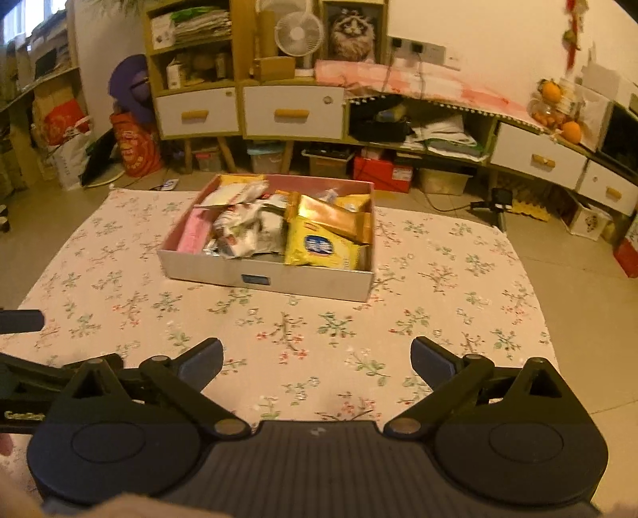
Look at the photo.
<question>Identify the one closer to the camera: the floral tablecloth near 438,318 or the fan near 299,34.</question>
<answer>The floral tablecloth</answer>
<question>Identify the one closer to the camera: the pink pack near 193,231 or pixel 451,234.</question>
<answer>The pink pack near 193,231</answer>
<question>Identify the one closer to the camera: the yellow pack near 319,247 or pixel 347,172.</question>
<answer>The yellow pack near 319,247</answer>
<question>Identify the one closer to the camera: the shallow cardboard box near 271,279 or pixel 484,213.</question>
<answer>The shallow cardboard box near 271,279</answer>
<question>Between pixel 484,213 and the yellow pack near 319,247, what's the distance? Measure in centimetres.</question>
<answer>Roughly 100.3 cm</answer>
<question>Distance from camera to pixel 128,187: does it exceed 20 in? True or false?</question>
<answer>True</answer>
